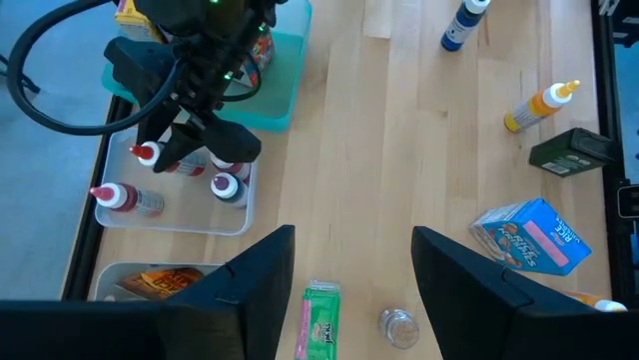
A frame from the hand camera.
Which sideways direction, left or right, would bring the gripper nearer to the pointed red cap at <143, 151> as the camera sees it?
left
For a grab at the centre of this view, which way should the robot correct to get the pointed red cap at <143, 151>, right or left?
left
